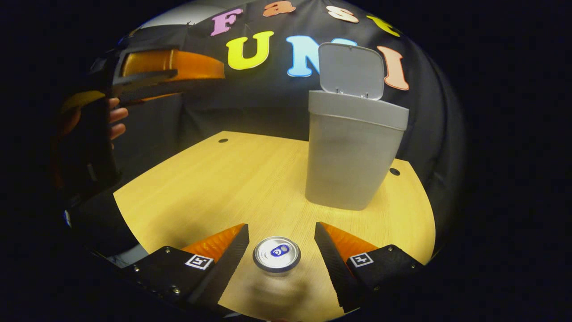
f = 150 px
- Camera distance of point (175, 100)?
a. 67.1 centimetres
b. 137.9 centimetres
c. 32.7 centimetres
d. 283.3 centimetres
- a
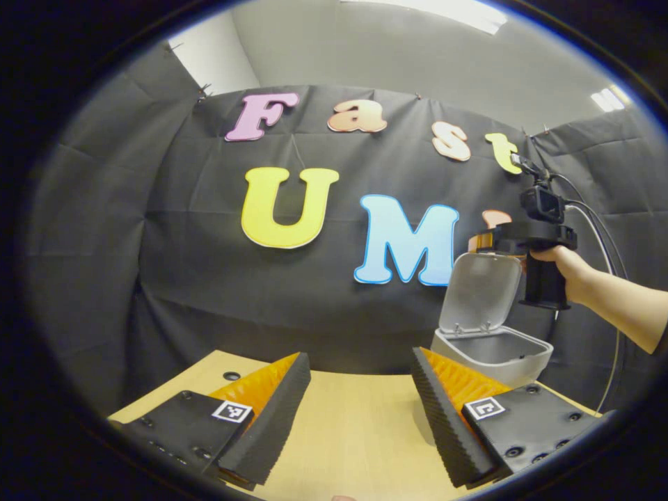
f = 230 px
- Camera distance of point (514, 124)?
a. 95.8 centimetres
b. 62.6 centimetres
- a
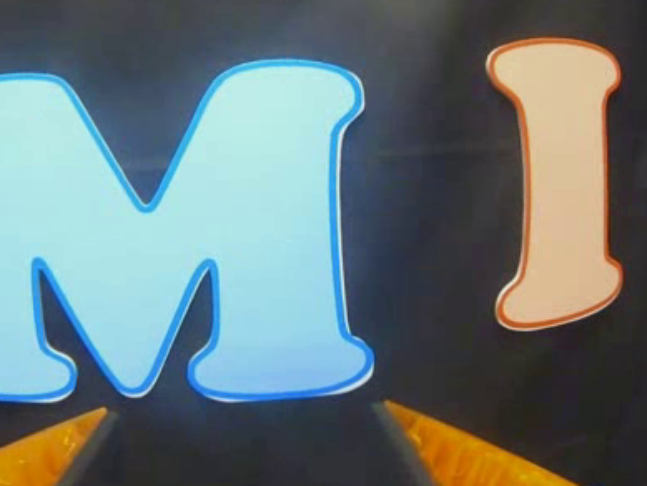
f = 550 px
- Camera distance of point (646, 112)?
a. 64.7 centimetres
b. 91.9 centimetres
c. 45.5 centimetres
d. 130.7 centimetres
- c
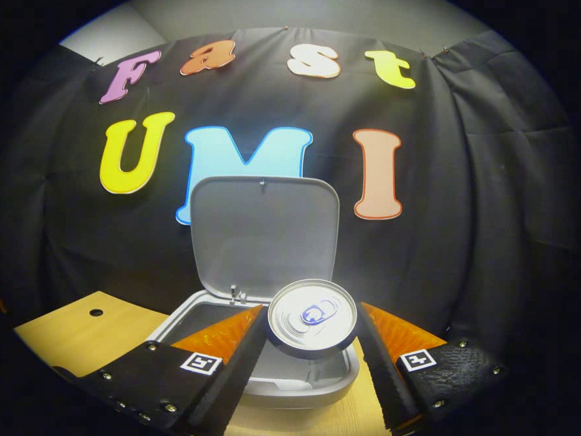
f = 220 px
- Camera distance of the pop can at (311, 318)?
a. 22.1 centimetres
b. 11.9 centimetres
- b
